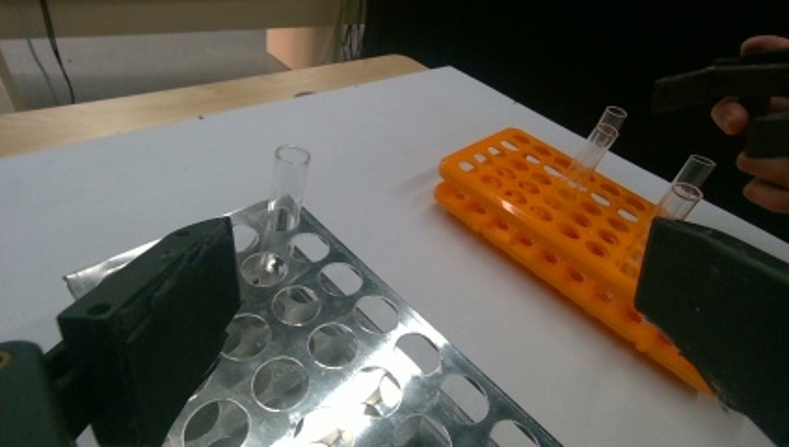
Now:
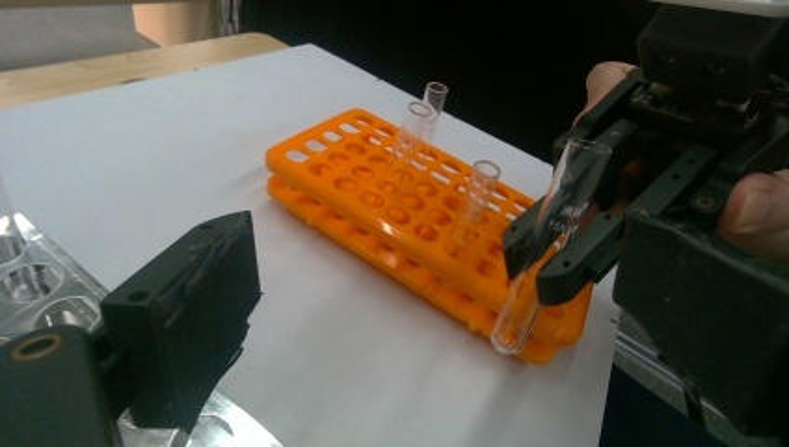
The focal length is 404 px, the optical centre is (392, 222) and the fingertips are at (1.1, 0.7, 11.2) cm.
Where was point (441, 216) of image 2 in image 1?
[609, 235]
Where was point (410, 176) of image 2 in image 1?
[572, 195]
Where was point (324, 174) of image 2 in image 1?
[494, 185]
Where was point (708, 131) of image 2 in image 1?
out of view
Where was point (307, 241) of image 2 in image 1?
[470, 246]
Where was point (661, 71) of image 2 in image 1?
out of view
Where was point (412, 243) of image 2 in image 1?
[583, 256]
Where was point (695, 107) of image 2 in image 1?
out of view
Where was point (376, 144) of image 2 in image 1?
[535, 162]
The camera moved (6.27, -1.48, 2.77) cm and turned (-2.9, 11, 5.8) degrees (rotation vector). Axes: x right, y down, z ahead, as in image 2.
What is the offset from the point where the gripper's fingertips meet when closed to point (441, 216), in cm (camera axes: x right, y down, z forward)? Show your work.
In image 1: (609, 235)
Lens distortion: small
With the camera's turn undone = (609, 235) rotated by (2.9, -11, -5.8) degrees = (517, 198)
Disparity in x = 517 - 441 = 76 px
Pixels from centre = 517 - 392 = 125 px
Depth = (focal length * move right - pixels from centre * move ahead) / disparity = (404 * 6.27 - 125 * 2.77) / 76 = (2533.08 - 346.25) / 76 = 2186.83 / 76 = 28.8 cm
Right of the camera = (x - centre x) * depth / focal length = (441 - 392) * 28.8 / 404 = 3.5 cm
Down from the camera = (y - centre y) * depth / focal length = (216 - 222) * 28.8 / 404 = -0.4 cm
Offset = (right, down, depth) - fingertips = (3.5, -0.4, 28.8) - (1.1, 0.7, 11.2) = (2.4, -1.1, 17.6) cm
Between the fingers? no
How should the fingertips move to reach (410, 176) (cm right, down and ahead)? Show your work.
In image 1: (572, 195)
Lens distortion: small
With the camera's turn undone = (572, 195) rotated by (2.9, -11, -5.8) degrees = (482, 163)
Disparity in x = 482 - 410 = 72 px
Pixels from centre = 482 - 392 = 90 px
Depth = (focal length * move right - pixels from centre * move ahead) / disparity = (404 * 6.27 - 90 * 2.77) / 72 = (2533.08 - 249.3) / 72 = 2283.78 / 72 = 31.7 cm
Right of the camera = (x - centre x) * depth / focal length = (410 - 392) * 31.7 / 404 = 1.4 cm
Down from the camera = (y - centre y) * depth / focal length = (176 - 222) * 31.7 / 404 = -3.6 cm
Offset = (right, down, depth) - fingertips = (1.4, -3.6, 31.7) - (1.1, 0.7, 11.2) = (0.3, -4.3, 20.5) cm
Between the fingers? no
